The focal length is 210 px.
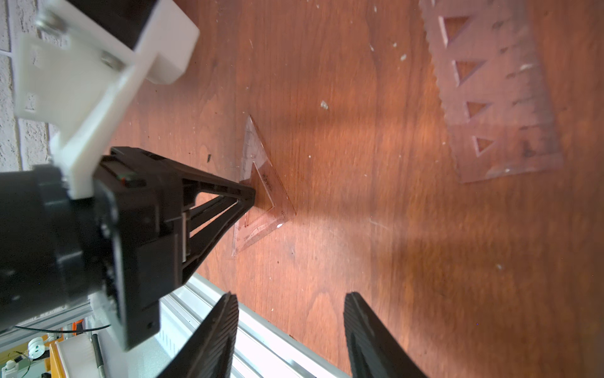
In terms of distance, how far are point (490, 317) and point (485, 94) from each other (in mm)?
87

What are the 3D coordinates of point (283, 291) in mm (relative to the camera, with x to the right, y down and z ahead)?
(-8, 73, 159)

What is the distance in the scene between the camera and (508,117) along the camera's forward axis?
0.083 metres

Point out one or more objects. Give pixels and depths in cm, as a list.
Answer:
- table [376,245]: 11.6 cm

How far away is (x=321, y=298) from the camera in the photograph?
0.139m

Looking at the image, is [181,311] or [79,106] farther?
[181,311]

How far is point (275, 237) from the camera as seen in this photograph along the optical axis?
0.159 meters

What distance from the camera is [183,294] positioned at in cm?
24.8

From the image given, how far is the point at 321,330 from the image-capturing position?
5.55 inches

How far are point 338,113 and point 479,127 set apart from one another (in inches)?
2.54

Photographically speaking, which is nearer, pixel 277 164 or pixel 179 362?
pixel 179 362

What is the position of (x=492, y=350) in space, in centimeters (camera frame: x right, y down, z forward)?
(8.5, 6.5, 9.0)

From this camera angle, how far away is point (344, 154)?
123 millimetres

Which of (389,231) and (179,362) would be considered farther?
(389,231)

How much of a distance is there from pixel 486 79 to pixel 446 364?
0.121 meters

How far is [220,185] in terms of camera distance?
143 mm

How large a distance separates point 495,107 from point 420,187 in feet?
0.131

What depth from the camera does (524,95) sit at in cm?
8.0
